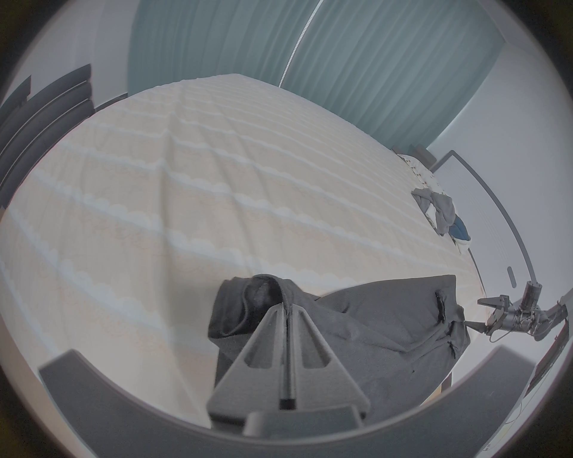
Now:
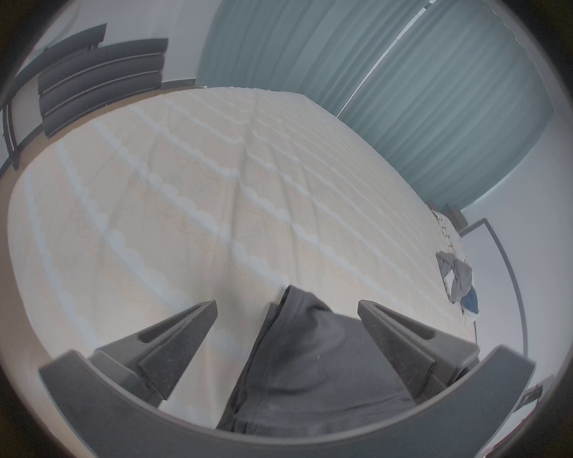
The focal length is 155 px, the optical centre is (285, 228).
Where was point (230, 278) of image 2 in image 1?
[174, 269]
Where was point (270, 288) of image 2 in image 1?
[221, 268]
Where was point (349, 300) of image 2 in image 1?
[321, 257]
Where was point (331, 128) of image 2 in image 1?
[271, 97]
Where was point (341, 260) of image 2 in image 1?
[302, 218]
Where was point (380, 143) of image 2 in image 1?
[329, 102]
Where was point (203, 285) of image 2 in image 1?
[148, 285]
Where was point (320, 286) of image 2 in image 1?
[281, 250]
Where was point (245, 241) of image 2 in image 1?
[182, 226]
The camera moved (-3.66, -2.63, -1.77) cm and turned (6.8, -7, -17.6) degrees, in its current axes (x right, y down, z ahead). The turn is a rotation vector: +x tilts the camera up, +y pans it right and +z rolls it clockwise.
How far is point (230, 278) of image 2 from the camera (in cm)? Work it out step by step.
Match in image 1: (174, 269)
Lens distortion: too large to triangulate
Depth ~ 13.6 cm
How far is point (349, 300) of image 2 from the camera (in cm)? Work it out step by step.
Match in image 1: (321, 257)
Lens distortion: too large to triangulate
Depth ~ 18.7 cm
